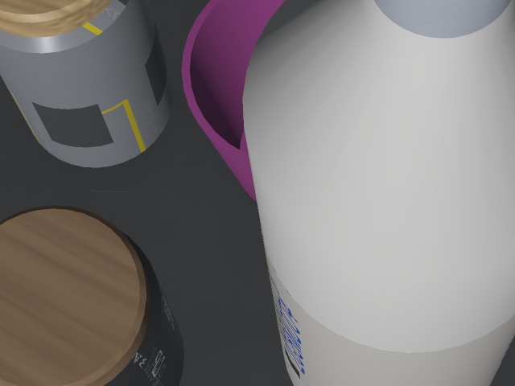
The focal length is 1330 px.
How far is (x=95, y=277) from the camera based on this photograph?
0.454m

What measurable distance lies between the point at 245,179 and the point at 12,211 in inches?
4.42

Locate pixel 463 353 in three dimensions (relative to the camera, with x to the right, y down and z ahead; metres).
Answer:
(0.061, 0.047, 0.392)

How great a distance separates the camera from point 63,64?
475 millimetres

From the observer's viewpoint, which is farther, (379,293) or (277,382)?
(277,382)

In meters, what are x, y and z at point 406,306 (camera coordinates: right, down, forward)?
(0.038, 0.029, 0.335)

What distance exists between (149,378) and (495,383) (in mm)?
144

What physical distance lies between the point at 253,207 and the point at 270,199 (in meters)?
0.242

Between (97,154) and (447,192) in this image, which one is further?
(97,154)

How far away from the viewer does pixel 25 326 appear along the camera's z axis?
0.449 meters

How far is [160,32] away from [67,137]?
3.24 inches

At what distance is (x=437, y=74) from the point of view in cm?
27.0

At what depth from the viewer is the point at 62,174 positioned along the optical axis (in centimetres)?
57.4

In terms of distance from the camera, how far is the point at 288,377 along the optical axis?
53.7 centimetres

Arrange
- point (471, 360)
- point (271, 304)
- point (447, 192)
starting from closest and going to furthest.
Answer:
point (447, 192) < point (471, 360) < point (271, 304)

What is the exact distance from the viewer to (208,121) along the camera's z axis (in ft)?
1.646

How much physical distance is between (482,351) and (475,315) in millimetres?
55

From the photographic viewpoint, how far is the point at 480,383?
0.464m

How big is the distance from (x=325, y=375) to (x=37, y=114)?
16.3 centimetres

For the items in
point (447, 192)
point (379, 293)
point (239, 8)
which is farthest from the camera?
point (239, 8)

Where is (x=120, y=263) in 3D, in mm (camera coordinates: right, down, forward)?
(-47, 24, 455)

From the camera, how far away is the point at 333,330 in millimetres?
382

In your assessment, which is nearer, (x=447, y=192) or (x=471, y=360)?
(x=447, y=192)
